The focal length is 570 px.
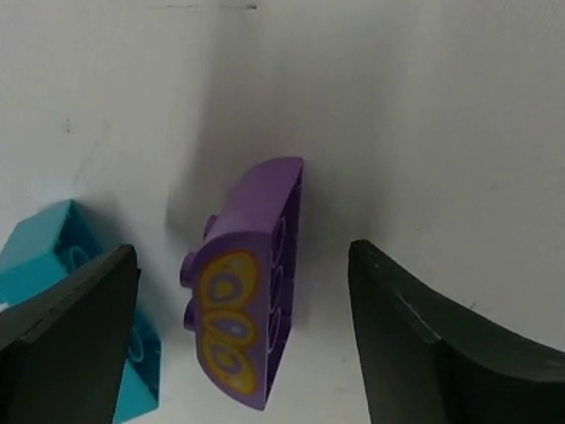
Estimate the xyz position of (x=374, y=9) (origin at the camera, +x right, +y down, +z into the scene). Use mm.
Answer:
(20, -43, 118)

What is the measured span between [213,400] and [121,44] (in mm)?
137

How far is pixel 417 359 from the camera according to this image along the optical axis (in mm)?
83

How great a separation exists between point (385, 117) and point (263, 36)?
0.034m

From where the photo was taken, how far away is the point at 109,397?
0.387 ft

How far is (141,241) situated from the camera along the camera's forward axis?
6.89 inches

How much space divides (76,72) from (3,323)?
3.04 inches

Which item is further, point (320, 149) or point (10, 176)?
point (10, 176)

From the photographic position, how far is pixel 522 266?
0.147m

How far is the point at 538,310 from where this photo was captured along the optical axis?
0.506ft

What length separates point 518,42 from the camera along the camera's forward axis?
0.115 m

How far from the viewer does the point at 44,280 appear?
151 millimetres

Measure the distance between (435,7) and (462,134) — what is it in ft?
0.099

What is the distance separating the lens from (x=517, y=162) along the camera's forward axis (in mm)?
131

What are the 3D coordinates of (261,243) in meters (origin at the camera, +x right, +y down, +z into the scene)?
(-0.004, 0.007, 0.121)

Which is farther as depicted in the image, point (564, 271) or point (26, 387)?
point (564, 271)

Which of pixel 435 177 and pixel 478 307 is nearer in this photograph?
pixel 435 177

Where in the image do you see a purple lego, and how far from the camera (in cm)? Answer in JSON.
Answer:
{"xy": [244, 277], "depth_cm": 12.7}
